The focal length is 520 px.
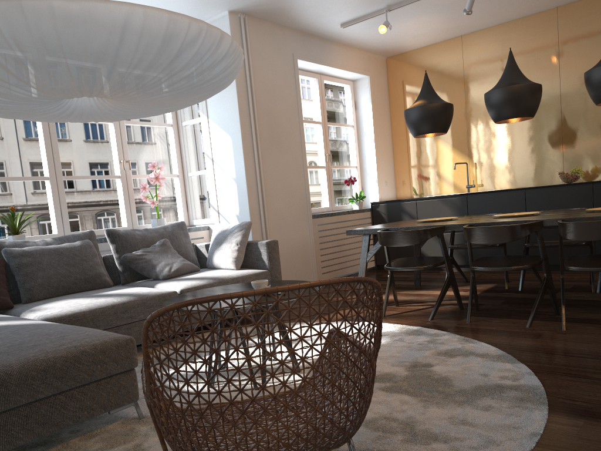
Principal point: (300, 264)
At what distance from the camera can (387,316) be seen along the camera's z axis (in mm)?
4060

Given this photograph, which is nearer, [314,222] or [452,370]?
[452,370]

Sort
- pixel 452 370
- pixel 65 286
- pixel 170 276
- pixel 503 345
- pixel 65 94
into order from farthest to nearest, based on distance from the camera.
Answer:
pixel 170 276, pixel 65 286, pixel 503 345, pixel 452 370, pixel 65 94

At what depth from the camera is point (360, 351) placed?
1.45m

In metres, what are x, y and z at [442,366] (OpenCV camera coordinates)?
(0.75, 0.53, 2.73)

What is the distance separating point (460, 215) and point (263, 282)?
3841 millimetres

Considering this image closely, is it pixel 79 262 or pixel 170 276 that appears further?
pixel 170 276

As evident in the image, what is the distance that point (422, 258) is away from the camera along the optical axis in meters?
4.19

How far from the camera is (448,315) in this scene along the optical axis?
3.89 metres

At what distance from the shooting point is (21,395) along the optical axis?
6.49 feet

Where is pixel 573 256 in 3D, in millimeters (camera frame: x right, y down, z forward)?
(1814, -51, 3454)

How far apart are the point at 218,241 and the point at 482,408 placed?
294 cm

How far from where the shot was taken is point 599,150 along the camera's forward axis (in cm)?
555

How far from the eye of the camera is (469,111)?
6377mm

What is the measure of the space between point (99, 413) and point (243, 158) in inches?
128

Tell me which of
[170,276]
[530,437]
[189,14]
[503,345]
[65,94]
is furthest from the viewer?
[189,14]

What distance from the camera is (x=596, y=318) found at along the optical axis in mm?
3407

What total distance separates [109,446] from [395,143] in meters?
5.88

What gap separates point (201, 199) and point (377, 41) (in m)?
46.7

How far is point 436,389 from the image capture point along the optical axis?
2.43 metres

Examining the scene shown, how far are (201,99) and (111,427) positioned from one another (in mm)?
1616

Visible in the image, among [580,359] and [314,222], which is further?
[314,222]

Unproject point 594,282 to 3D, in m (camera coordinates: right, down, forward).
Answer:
(2.38, 0.15, 4.21)
